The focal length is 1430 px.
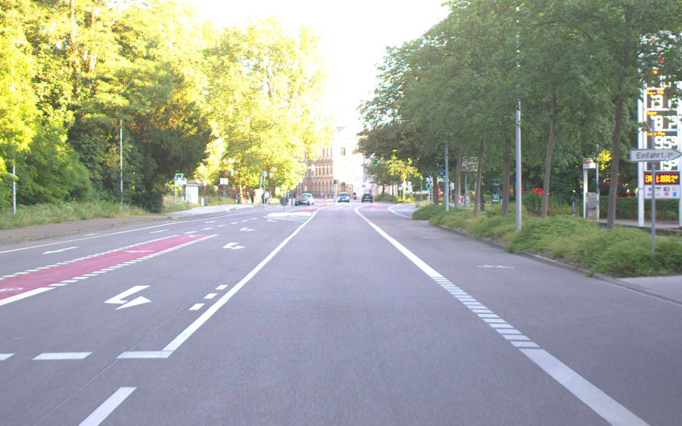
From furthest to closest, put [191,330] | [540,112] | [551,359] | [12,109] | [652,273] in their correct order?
[12,109] > [540,112] > [652,273] > [191,330] > [551,359]

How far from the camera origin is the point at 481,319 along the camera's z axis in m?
17.4

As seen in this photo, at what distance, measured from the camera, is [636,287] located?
79.7 ft

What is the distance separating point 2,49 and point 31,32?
46.5 ft

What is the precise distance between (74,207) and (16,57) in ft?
42.1

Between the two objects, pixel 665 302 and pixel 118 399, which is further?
pixel 665 302

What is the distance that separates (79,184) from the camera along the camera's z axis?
3071 inches

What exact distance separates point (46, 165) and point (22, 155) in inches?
397

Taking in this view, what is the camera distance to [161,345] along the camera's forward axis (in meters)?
14.0

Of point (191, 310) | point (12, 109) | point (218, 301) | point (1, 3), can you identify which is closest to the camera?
point (191, 310)

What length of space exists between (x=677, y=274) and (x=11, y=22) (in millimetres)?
54456

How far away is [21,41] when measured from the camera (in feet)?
239

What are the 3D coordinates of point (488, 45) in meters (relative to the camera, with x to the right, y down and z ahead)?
(5.00, -5.67, 48.43)

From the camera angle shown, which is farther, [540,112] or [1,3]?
[1,3]

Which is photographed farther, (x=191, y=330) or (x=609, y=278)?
(x=609, y=278)

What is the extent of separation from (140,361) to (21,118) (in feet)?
173

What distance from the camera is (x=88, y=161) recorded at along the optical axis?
77077 mm

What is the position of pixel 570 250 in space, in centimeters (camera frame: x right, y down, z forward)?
(534, 88, 3319)

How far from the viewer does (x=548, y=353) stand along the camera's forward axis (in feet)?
44.9

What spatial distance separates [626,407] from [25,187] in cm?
5659

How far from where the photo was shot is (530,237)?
128ft

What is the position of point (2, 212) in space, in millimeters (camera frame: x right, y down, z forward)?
(-14500, -38, 61355)

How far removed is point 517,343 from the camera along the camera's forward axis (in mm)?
14544
